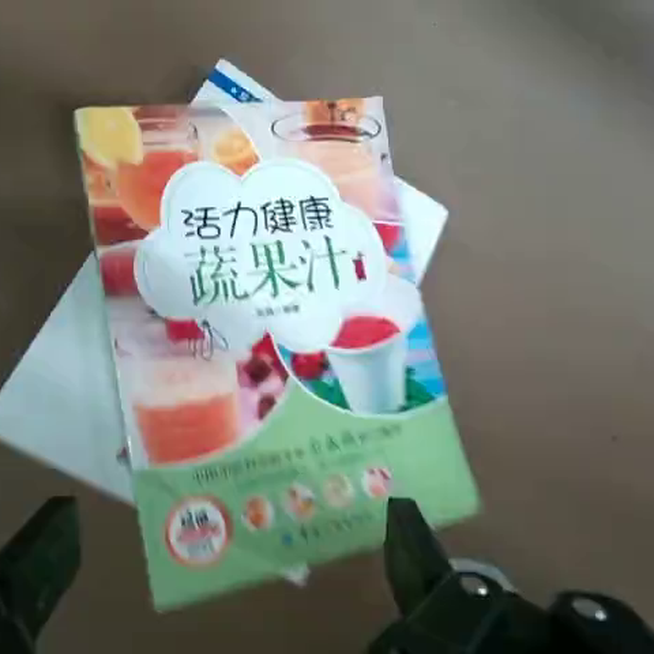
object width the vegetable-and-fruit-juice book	174 millimetres
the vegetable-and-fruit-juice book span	252 millimetres
